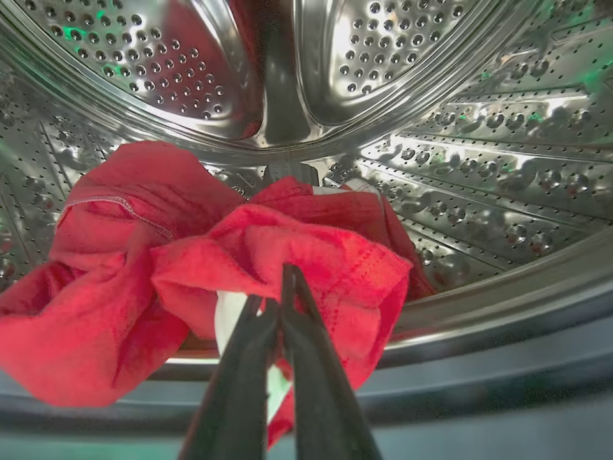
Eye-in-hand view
| the spot at pixel (92, 425) depth estimate | 5.1 inches |
| the spot at pixel (109, 423) z-depth | 5.2 inches |
| the spot at pixel (109, 423) distance from the spot at pixel (114, 444) | 0.3 inches |
